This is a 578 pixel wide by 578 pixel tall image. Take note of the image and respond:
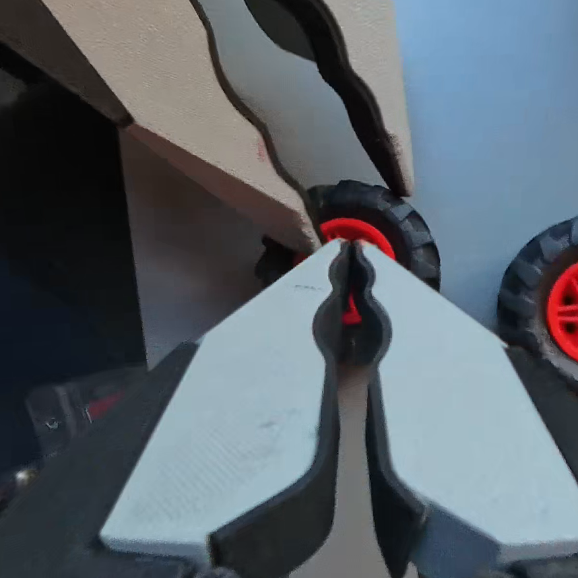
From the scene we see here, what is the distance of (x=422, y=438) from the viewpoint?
0.248 feet

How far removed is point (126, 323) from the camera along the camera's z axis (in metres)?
0.313

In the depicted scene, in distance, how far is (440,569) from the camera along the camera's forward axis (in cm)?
6.8

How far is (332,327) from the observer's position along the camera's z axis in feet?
0.368
